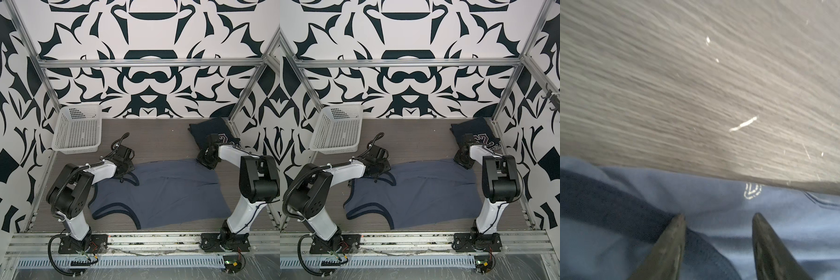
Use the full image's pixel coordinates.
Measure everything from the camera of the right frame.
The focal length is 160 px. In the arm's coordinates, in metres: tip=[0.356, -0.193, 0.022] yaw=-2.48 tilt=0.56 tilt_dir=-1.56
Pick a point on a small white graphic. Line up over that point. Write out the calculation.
Small white graphic: pixel (752, 191)
Where the gripper would land: (708, 217)
Error right in the image ~ 0.033 m
Error up in the image ~ 0.013 m
Image right, in the arm's axes = (cos(yaw), sin(yaw)) = (cos(-2.48), sin(-2.48)) = (-0.789, -0.614)
Image up, in the arm's axes = (-sin(yaw), cos(yaw)) = (0.614, -0.789)
Move = error right * image right + error up * image up = 0.033 * (-0.789, -0.614) + 0.013 * (0.614, -0.789) = (-0.018, -0.031) m
Target = tip + move = (0.356, -0.193) + (-0.018, -0.031) = (0.338, -0.224) m
Distance to move = sqrt((-0.018)**2 + (-0.031)**2) = 0.036 m
Lined up before moving (within 0.02 m)? 0.036 >= 0.02, so no
